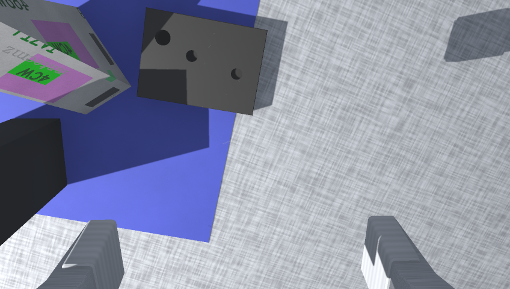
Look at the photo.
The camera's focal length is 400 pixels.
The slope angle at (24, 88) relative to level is 68°.
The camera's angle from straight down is 15°.
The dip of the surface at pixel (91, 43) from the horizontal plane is 90°.
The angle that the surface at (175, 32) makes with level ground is 0°.
